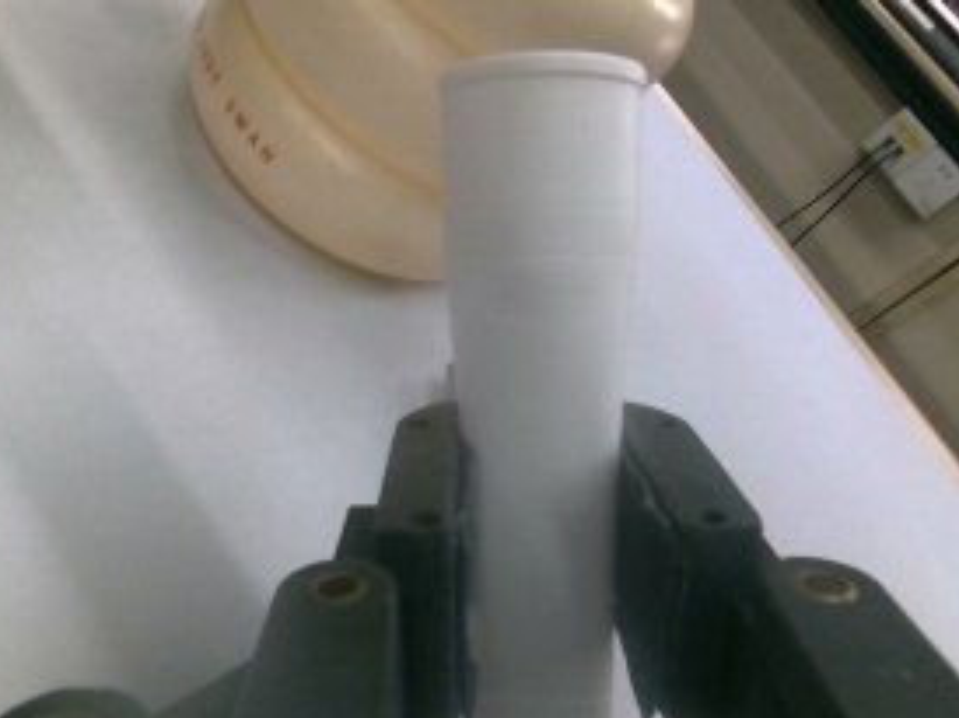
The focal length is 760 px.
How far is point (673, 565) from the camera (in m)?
0.07
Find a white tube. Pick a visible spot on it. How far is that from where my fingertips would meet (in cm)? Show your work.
Where the fingertips would meet: pixel (531, 463), depth ≈ 11.2 cm
White tube: pixel (540, 110), depth ≈ 8.1 cm
Forward = object depth − fingertip depth = 8.1 − 11.2 = -3.1 cm
Right of the fingertips ≈ -0.1 cm
Down from the fingertips ≈ -3.9 cm
Total distance = √(forward² + right² + down²) = √((-3.1)² + (-0.1)² + (-3.9)²) = 5.0 cm
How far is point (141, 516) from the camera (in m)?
0.13
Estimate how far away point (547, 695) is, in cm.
9.6
